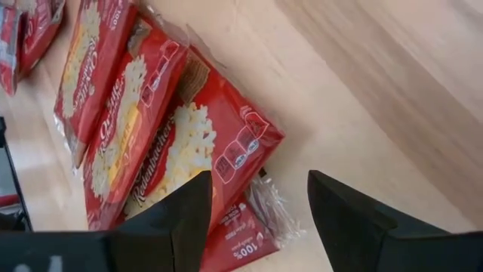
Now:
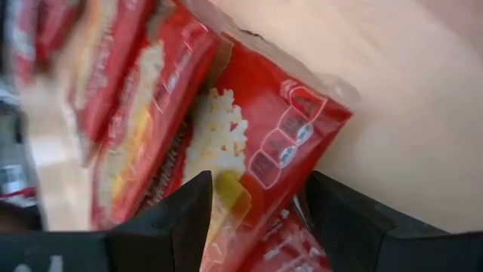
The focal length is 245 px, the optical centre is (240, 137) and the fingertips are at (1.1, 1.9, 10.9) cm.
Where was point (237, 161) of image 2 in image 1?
[206, 161]
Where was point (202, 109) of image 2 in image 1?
[183, 116]
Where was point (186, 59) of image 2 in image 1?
[165, 66]
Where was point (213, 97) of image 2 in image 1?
[192, 110]
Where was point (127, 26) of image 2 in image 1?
[111, 43]
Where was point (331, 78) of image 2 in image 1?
[271, 110]
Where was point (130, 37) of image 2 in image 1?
[114, 52]
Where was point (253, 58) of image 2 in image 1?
[223, 83]
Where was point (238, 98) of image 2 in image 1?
[210, 113]
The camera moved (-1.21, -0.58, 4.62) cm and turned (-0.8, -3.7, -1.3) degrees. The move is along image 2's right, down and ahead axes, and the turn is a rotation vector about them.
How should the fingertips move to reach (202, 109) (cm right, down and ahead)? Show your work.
Same point in image 1: (183, 116)
Lens distortion: small
Without the rotation = (183, 116) rotated by (0.8, 3.7, 1.3) degrees = (200, 112)
Parallax in y = 112 - 109 = 3 px, too small to triangulate
Depth ≈ 12.5 cm
Right of the camera = (x - centre x) * depth / focal length = (202 - 240) * 12.5 / 245 = -1.9 cm
Down from the camera = (y - centre y) * depth / focal length = (109 - 137) * 12.5 / 245 = -1.4 cm
From the fingertips = (right, down, depth) - fingertips = (-1.9, -1.4, 12.5) - (1.1, 1.9, 10.9) = (-3.0, -3.3, 1.6) cm
Between the fingers? no
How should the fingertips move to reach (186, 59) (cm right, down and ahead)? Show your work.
Same point in image 1: (165, 66)
Lens distortion: small
Without the rotation = (165, 66) rotated by (0.8, 3.7, 1.3) degrees = (183, 62)
Parallax in x = 183 - 186 = -3 px, too small to triangulate
Depth ≈ 11.8 cm
Right of the camera = (x - centre x) * depth / focal length = (186 - 240) * 11.8 / 245 = -2.6 cm
Down from the camera = (y - centre y) * depth / focal length = (59 - 137) * 11.8 / 245 = -3.8 cm
From the fingertips = (right, down, depth) - fingertips = (-2.6, -3.8, 11.8) - (1.1, 1.9, 10.9) = (-3.7, -5.7, 0.9) cm
Between the fingers? no
